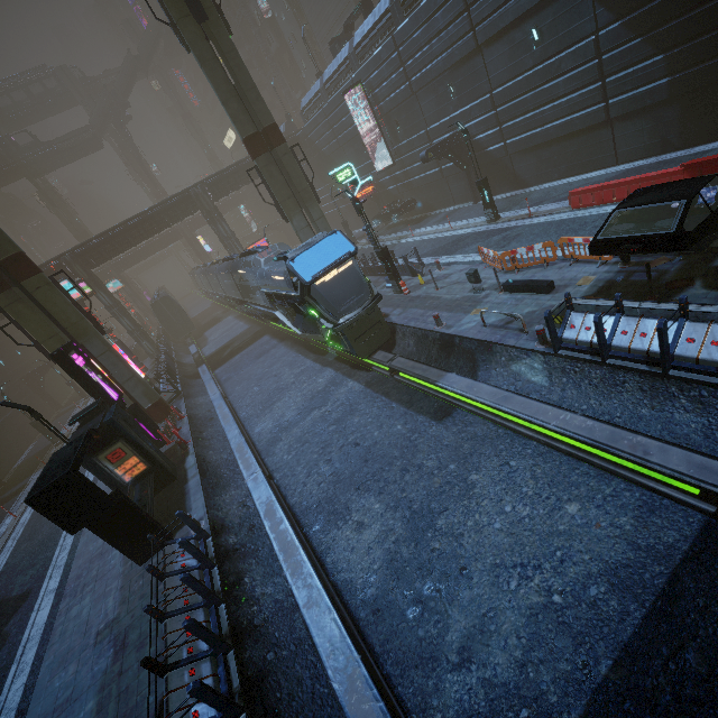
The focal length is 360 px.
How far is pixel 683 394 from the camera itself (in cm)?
729

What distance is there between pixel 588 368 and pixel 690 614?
5099 mm

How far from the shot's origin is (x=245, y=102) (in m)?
19.6

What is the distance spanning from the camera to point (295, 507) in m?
11.2

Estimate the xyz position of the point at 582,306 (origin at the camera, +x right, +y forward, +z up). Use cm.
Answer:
(584, 938, 136)

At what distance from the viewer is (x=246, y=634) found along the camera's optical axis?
25.0 feet

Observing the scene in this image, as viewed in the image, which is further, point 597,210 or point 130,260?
point 130,260

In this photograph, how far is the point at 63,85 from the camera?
67812mm

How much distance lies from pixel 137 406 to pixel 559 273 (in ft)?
62.9

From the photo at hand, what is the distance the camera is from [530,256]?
15.0 m

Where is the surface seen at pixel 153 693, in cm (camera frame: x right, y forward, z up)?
(-412, 718, -670)

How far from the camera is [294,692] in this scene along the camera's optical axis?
6684 mm

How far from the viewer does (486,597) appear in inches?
266

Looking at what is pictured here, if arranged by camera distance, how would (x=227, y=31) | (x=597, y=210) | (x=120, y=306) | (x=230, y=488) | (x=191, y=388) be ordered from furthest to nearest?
1. (x=120, y=306)
2. (x=191, y=388)
3. (x=227, y=31)
4. (x=597, y=210)
5. (x=230, y=488)

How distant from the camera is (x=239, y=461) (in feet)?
44.4

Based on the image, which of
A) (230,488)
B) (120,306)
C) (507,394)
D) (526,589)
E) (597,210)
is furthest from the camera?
(120,306)

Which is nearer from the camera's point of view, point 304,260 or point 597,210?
point 304,260

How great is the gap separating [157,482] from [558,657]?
13.5 meters

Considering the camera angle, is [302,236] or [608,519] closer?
[608,519]

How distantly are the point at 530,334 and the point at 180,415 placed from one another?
1729cm

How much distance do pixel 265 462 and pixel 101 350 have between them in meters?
11.3

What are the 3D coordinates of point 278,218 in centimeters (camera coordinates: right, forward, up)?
(-1378, 6169, 2419)

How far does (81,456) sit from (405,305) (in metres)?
13.3
